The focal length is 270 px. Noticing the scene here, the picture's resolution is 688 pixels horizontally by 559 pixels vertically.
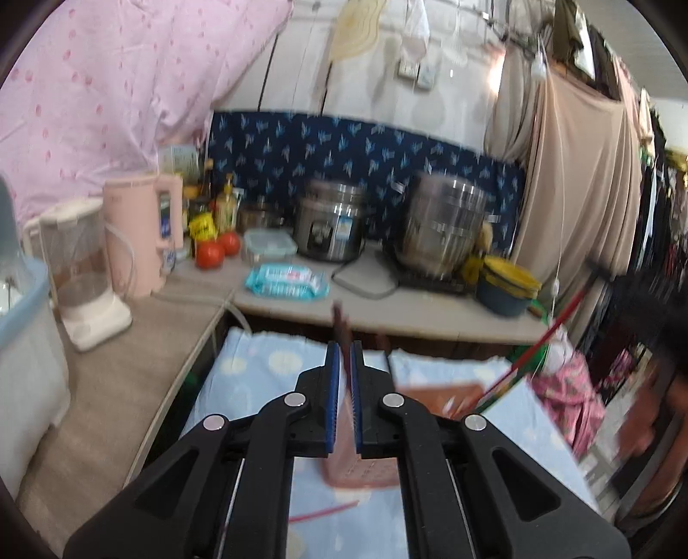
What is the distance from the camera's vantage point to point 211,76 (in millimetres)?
650

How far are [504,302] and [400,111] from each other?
906 millimetres

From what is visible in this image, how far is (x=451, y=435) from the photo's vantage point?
6.2 cm

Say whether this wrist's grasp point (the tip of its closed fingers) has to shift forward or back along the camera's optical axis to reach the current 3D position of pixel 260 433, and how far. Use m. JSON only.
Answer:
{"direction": "back", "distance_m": 0.073}

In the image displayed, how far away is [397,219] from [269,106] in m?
0.775

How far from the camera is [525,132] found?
34.43 inches

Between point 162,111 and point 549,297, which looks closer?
point 162,111

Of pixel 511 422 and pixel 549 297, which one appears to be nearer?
pixel 511 422

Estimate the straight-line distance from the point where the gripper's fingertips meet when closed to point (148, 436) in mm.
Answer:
288

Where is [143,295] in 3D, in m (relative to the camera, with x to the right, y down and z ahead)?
(-0.424, 0.036, 0.437)

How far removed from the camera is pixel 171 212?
42.7 centimetres

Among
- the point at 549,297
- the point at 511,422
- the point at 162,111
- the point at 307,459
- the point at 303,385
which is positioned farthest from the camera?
the point at 549,297

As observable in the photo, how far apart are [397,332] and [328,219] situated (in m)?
0.399

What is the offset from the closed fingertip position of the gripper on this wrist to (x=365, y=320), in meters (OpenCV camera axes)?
(0.048, 0.062, 0.477)

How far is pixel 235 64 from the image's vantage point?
73.5 centimetres

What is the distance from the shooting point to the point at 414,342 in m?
0.677

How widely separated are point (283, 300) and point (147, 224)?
1.165ft

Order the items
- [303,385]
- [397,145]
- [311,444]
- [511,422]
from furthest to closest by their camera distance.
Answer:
[397,145] > [511,422] > [303,385] > [311,444]

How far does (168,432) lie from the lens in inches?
10.53

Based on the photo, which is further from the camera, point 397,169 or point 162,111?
point 397,169

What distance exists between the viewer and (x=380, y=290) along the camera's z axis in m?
0.767

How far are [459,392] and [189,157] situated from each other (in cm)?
112.6

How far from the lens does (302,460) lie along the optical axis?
0.926ft

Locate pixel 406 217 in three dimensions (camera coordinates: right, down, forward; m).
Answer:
(0.196, -0.196, 0.819)

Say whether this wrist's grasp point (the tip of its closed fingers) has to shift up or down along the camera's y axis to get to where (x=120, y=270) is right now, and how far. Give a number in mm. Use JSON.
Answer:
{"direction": "up", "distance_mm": 51}

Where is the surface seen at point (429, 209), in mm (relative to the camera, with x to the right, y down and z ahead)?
(252, -208, 744)

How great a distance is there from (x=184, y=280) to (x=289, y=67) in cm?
101.4
